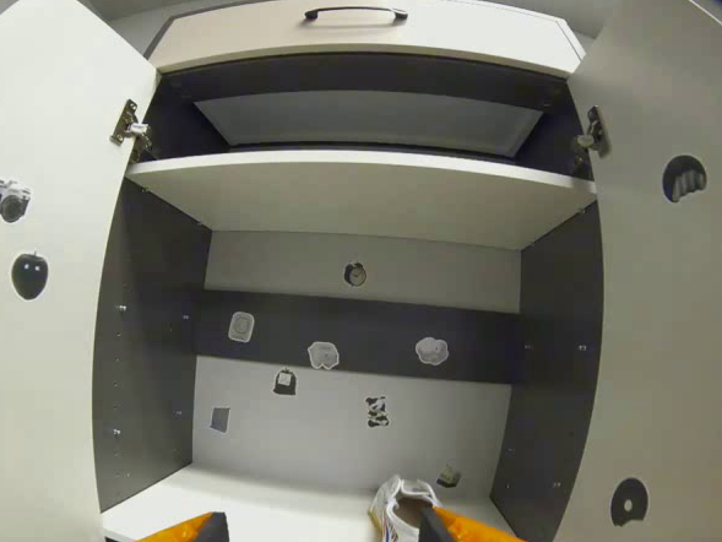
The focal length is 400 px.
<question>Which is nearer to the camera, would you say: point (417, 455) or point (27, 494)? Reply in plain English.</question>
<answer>Of point (417, 455) and point (27, 494), nearest the camera position is point (27, 494).</answer>
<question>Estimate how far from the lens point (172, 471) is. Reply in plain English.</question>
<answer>The distance from the camera to point (172, 471) comes out to 0.473m.</answer>
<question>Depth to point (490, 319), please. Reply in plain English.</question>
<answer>The distance from the camera to point (490, 319) comes out to 0.584m.</answer>
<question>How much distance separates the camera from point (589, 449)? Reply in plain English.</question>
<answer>Point (589, 449) has a depth from the camera of 0.256m.</answer>
